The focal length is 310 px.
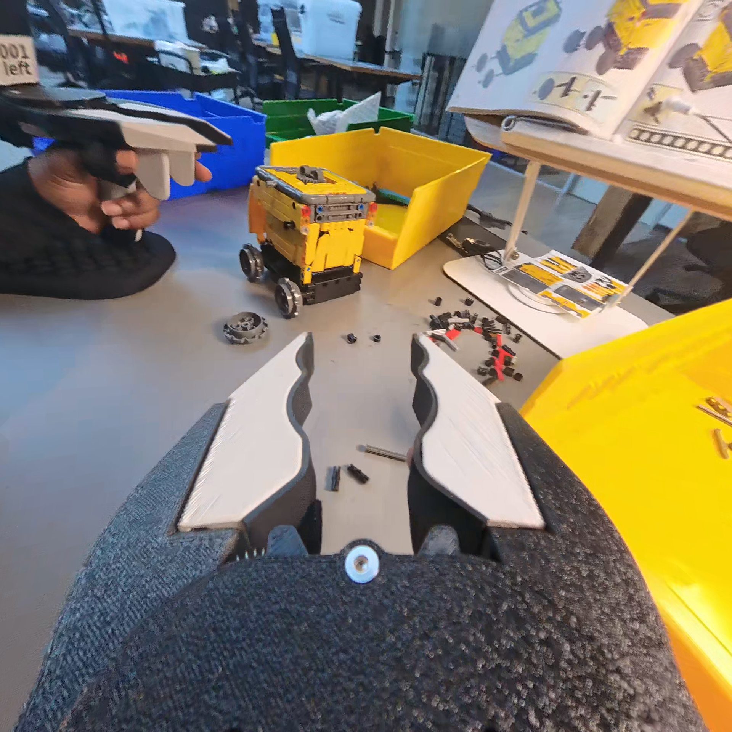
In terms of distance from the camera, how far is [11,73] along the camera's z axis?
0.24m

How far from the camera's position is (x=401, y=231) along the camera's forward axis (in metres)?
0.35

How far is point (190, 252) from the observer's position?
382mm

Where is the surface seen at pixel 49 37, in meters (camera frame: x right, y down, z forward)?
(-2.949, -3.059, 2.864)

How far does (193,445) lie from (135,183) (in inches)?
13.45

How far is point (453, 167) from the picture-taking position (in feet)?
1.74

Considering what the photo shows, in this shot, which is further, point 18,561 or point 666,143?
point 666,143

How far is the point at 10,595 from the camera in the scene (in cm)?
14.7

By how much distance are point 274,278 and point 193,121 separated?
0.479 feet

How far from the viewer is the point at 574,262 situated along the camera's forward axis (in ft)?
1.59

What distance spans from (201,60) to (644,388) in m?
2.55

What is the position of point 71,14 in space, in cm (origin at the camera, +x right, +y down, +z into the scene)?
(-197.9, -235.8, 206.1)

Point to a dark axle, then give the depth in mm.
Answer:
(384, 452), 217 mm

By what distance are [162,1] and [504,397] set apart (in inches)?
123.43

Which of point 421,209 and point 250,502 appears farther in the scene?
point 421,209

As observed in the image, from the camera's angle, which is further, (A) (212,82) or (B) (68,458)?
(A) (212,82)

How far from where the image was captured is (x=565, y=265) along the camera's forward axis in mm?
474

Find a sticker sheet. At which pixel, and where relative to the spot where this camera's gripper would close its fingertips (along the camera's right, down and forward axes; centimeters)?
[554,281], offset (25.2, -9.8, 25.7)

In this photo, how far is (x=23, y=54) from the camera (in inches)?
9.52
